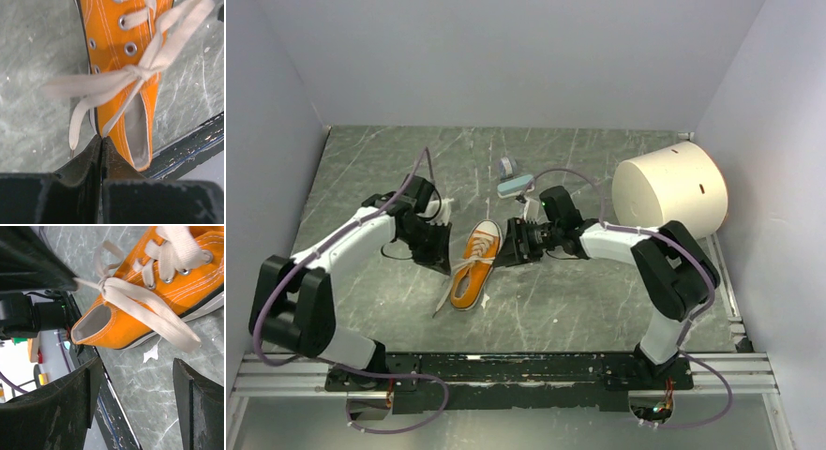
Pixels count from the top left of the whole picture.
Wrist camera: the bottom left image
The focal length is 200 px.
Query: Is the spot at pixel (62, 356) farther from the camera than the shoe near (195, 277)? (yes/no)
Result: yes
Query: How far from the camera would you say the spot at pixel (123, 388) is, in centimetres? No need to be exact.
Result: About 31 centimetres from the camera.
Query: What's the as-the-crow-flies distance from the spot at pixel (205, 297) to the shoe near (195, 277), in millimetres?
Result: roughly 15 millimetres
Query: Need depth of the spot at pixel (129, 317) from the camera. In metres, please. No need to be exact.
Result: Close to 0.19 metres.
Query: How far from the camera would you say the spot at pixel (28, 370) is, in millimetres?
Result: 2846 millimetres or so.
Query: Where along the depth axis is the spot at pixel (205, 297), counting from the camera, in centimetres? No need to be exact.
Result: 13 centimetres from the camera.
